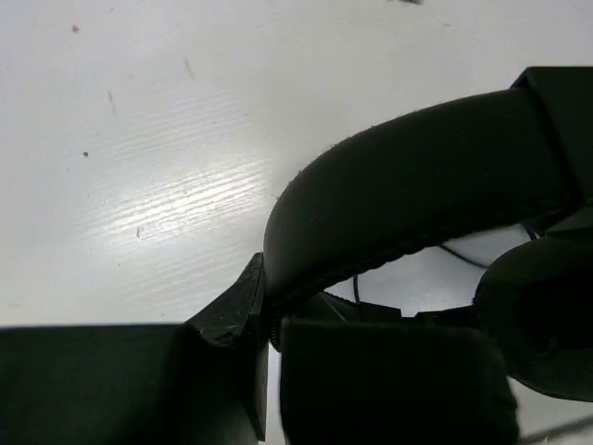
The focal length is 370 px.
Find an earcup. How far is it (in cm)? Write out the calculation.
Location: (532, 301)
Edges: (533, 241), (533, 388)
Apparent span = 388 − 241 = 147 px
True span ≈ 6.7 cm
Distance = focal length × true span ÷ apparent span = 370 × 6.7 ÷ 147 = 16.9 cm
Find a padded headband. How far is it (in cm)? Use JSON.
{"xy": [439, 173], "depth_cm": 6.7}
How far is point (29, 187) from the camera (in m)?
0.280
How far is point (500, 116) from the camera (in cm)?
6.6
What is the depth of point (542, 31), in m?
0.281
